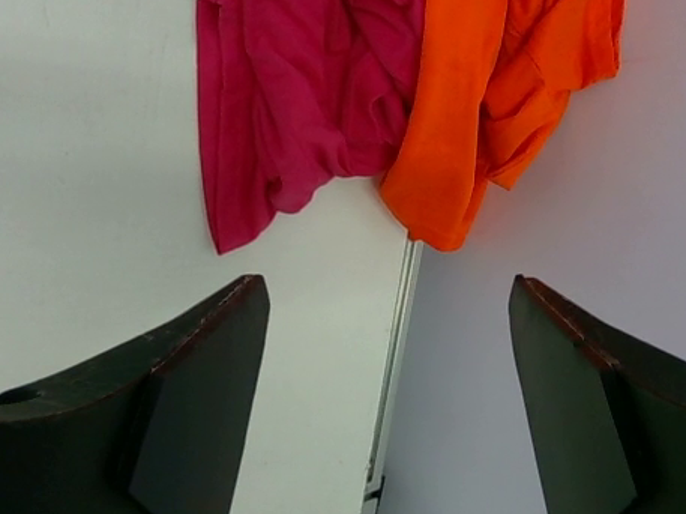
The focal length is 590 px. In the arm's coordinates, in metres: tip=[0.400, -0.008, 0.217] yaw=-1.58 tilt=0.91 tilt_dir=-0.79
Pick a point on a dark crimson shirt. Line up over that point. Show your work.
Dark crimson shirt: pixel (315, 44)
Spot straight below the gripper: (112, 171)
Offset right in the image ≈ 0.116 m
Offset up in the image ≈ 0.063 m
Image right, in the arm's axes = (cos(yaw), sin(yaw)) = (cos(-1.58), sin(-1.58)) = (-0.009, -1.000)
Image up, in the arm's axes = (-sin(yaw), cos(yaw)) = (1.000, -0.009)
Move = offset right × image right + offset up × image up = 0.116 × (-0.009, -1.000) + 0.063 × (1.000, -0.009) = (0.062, -0.117) m
Goal = tip + move = (0.400, -0.008) + (0.062, -0.117) = (0.462, -0.125) m
Distance to move = √(0.062² + (-0.117)²) = 0.132 m
Already lined up (within 0.02 m)? 0.132 ≥ 0.02, so no
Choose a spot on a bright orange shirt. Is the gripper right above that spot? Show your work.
Bright orange shirt: pixel (511, 29)
Spot straight below the gripper: (112, 171)
Offset right in the image ≈ 0.229 m
Offset up in the image ≈ 0.071 m
Image right, in the arm's axes = (cos(yaw), sin(yaw)) = (cos(-1.58), sin(-1.58)) = (-0.009, -1.000)
Image up, in the arm's axes = (-sin(yaw), cos(yaw)) = (1.000, -0.009)
Move = offset right × image right + offset up × image up = 0.229 × (-0.009, -1.000) + 0.071 × (1.000, -0.009) = (0.069, -0.230) m
Goal = tip + move = (0.400, -0.008) + (0.069, -0.230) = (0.469, -0.238) m
Distance to move = √(0.069² + (-0.230)²) = 0.240 m
Lined up (within 0.02 m)? 0.240 ≥ 0.02, so no
